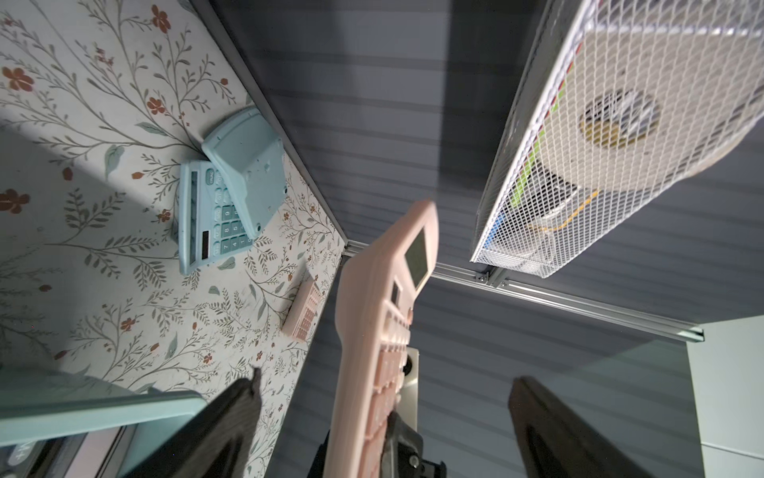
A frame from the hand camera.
sideways move needed to align with the calculator at 213,236? Give it in meters.
Answer: left: 0.210 m
how far forward must the claw go to be level with the calculator at 213,236
Give it in meters.
Answer: 0.238 m
